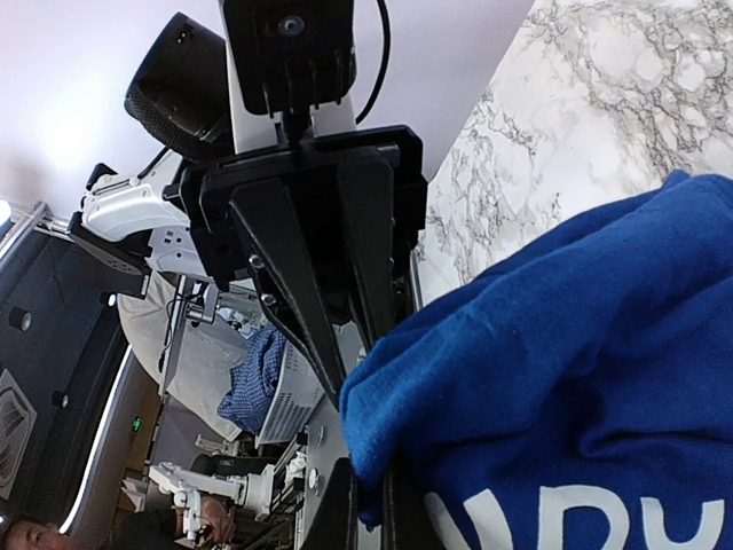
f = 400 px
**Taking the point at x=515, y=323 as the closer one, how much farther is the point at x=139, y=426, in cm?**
433.8 centimeters.

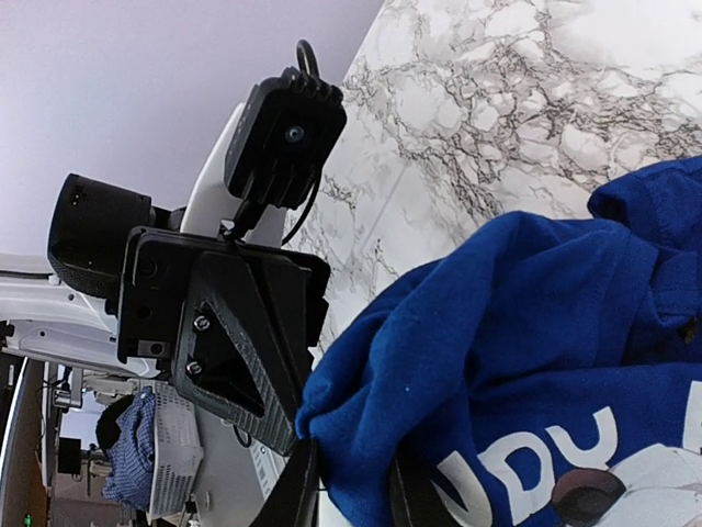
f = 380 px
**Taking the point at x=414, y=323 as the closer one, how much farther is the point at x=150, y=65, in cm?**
35.8 centimeters.

